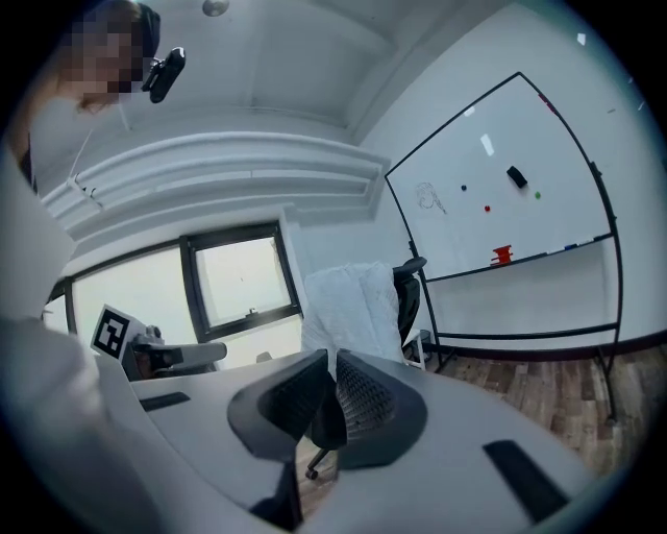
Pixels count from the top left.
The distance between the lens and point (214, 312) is 3.8 feet.
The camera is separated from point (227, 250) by 4.3 feet.
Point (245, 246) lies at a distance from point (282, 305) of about 2.2 feet.
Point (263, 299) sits 4.5 feet from the camera.
